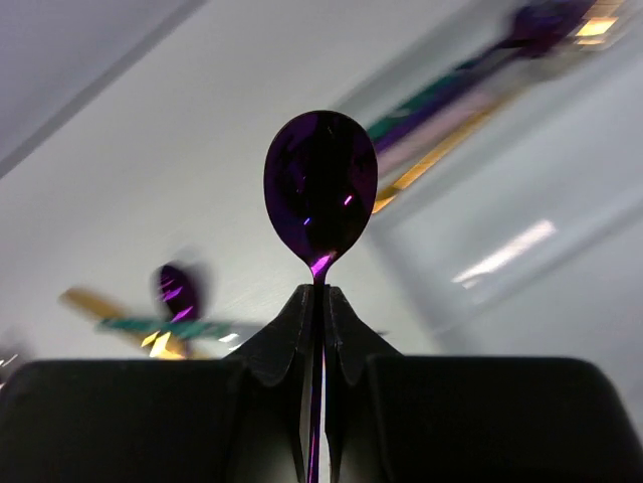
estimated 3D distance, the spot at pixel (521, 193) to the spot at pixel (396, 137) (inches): 3.6
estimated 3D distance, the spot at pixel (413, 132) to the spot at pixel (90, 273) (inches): 11.8
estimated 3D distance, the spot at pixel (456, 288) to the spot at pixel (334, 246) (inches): 6.1
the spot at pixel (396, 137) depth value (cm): 27.5
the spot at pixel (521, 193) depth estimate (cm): 25.5
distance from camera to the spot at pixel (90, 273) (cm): 35.2
